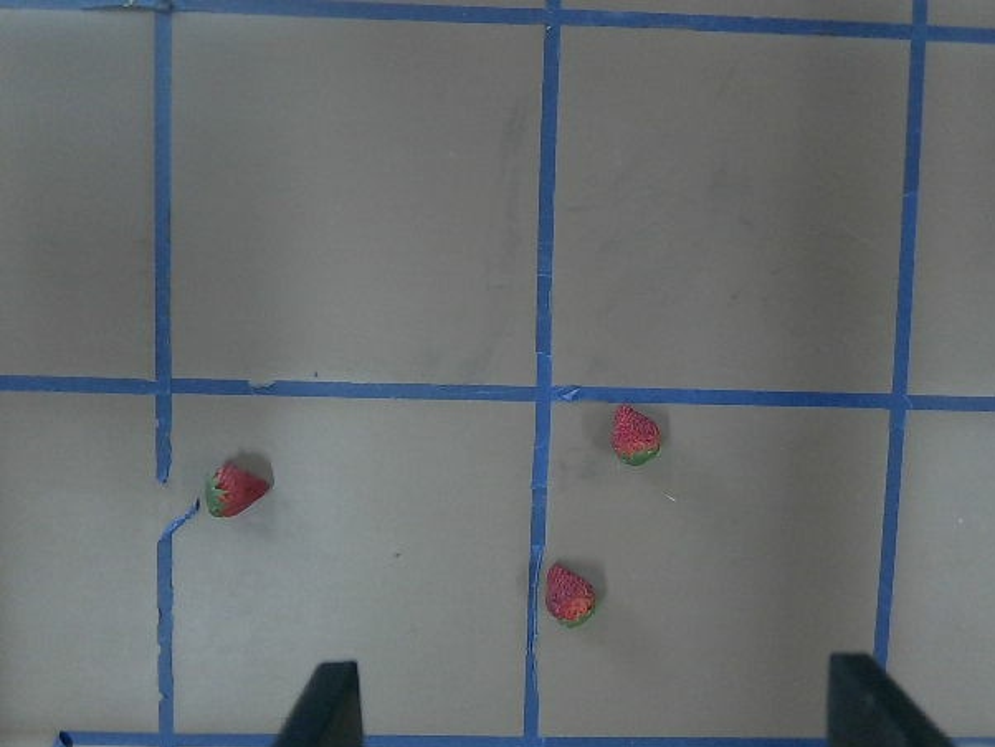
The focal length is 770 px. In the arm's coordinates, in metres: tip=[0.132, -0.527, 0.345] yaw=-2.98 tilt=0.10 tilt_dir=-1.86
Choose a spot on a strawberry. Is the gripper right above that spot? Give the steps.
Strawberry: pixel (637, 433)
Spot straight below the gripper: (534, 478)
Error right in the picture ≈ 0.064 m
Error up in the picture ≈ 0.029 m
Picture right, in the arm's axes = (cos(yaw), sin(yaw)) = (cos(-2.98), sin(-2.98)) = (-0.987, -0.161)
Picture up, in the arm's axes = (-sin(yaw), cos(yaw)) = (0.161, -0.987)
Move = error right × picture right + error up × picture up = 0.064 × (-0.987, -0.161) + 0.029 × (0.161, -0.987) = (-0.058, -0.039) m
Goal = tip + move = (0.132, -0.527) + (-0.058, -0.039) = (0.074, -0.566) m
Distance to move = √((-0.058)² + (-0.039)²) = 0.070 m
Lined up (within 0.02 m)? 0.070 ≥ 0.02, so no
